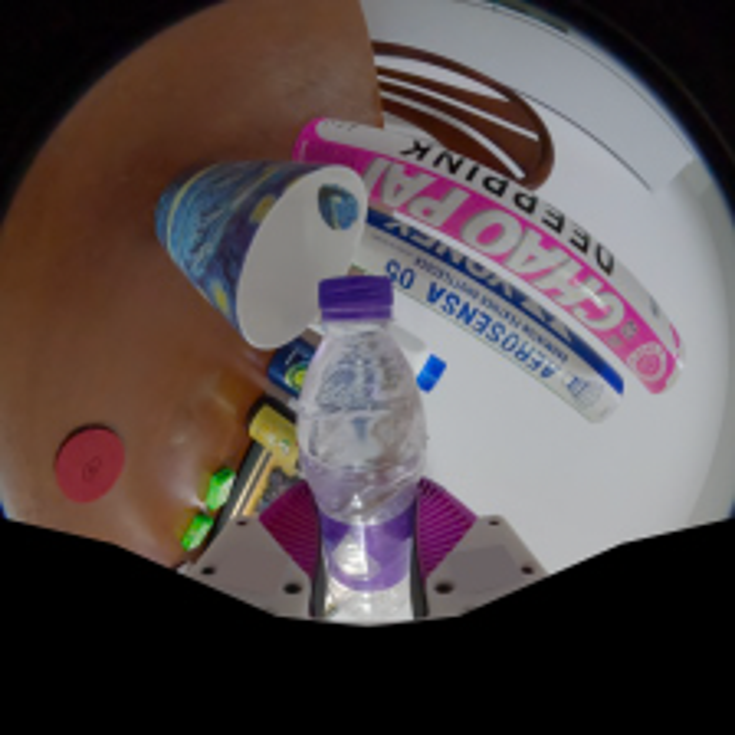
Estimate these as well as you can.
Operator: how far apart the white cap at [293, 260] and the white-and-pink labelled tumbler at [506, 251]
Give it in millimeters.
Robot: 138
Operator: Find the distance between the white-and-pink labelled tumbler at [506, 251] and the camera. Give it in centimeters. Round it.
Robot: 17
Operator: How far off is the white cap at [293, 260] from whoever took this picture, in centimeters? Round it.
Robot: 14
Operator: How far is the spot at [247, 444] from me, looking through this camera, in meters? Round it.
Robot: 0.46
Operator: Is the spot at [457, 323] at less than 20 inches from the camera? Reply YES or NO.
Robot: YES
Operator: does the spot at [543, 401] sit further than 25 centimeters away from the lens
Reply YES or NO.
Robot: YES
